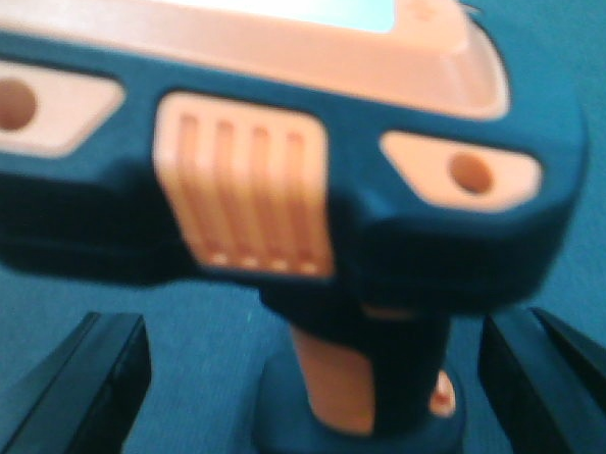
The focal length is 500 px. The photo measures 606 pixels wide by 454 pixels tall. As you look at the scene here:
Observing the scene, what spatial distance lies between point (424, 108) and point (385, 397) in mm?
81

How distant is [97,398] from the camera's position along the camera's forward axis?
8.0 centimetres

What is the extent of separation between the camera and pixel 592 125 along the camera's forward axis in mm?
318

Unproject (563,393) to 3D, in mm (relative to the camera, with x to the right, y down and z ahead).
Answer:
(41, 26, 81)

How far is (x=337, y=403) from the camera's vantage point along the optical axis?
15.1 cm

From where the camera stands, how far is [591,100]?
1.105 feet

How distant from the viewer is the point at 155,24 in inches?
2.95

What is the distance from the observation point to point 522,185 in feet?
0.24

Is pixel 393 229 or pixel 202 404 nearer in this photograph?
pixel 393 229

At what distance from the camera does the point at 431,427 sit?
0.18 meters

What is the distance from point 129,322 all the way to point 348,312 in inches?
1.68

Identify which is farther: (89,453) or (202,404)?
(202,404)

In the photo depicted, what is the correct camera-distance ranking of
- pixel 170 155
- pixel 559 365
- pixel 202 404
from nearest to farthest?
1. pixel 170 155
2. pixel 559 365
3. pixel 202 404

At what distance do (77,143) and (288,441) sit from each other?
0.493ft

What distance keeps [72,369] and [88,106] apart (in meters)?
0.04

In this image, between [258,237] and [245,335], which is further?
[245,335]

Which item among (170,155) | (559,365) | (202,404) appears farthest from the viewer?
(202,404)

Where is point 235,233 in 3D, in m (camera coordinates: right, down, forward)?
(-0.010, 0.001, 0.076)

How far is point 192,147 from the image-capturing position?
0.223 ft

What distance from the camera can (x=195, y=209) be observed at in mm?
73

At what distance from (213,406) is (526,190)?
0.611ft

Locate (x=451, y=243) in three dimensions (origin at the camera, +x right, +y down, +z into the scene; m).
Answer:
(0.021, 0.002, 0.073)

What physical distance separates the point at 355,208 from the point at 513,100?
3.3 centimetres
